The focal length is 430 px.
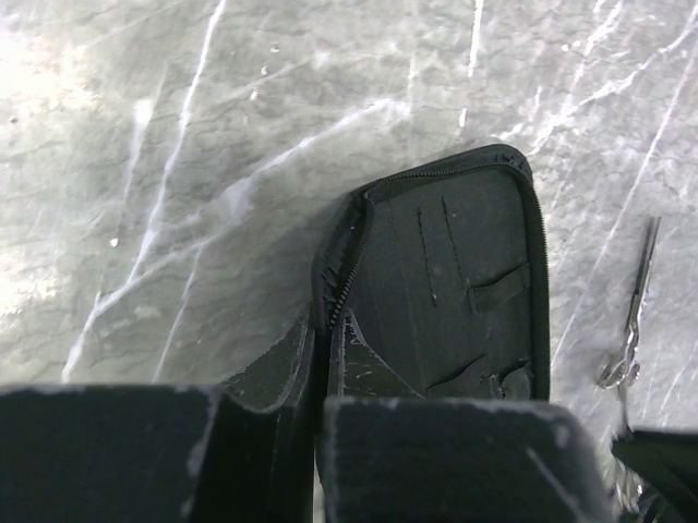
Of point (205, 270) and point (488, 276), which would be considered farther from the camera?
point (488, 276)

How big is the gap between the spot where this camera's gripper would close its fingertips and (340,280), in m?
0.018

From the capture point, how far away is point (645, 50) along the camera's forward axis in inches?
10.90

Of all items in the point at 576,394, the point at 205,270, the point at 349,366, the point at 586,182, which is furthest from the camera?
the point at 576,394

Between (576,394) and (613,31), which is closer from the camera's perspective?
(613,31)

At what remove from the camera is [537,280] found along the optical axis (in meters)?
0.273

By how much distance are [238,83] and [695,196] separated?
388 millimetres

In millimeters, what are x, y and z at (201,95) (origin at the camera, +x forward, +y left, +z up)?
(155, 53, 62)

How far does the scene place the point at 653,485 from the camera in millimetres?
256

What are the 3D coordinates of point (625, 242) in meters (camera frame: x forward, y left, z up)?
(0.319, -0.209, 0.016)

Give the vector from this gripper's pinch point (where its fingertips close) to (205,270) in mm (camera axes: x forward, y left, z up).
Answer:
(22, 51, 15)

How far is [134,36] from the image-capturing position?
0.141 meters

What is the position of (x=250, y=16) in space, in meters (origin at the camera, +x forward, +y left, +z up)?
(0.157, 0.036, 0.092)

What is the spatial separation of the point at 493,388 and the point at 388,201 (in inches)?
5.98

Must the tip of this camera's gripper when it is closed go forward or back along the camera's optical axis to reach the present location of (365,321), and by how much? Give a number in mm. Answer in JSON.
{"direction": "forward", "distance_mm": 67}

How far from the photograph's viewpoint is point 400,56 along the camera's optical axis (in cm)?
19.1

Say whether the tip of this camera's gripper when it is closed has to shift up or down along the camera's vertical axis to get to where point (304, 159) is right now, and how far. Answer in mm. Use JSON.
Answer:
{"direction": "up", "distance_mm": 62}

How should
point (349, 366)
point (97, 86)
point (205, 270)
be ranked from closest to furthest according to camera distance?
point (349, 366), point (97, 86), point (205, 270)

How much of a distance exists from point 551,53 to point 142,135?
218mm

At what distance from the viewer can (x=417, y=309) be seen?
0.765 feet

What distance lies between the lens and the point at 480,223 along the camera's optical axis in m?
0.243

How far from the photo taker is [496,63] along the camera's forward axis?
0.718 feet

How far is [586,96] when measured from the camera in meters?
0.259

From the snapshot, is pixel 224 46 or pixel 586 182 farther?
pixel 586 182

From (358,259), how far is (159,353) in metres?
0.090

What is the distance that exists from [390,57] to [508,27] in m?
0.076

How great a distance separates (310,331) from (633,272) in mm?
324
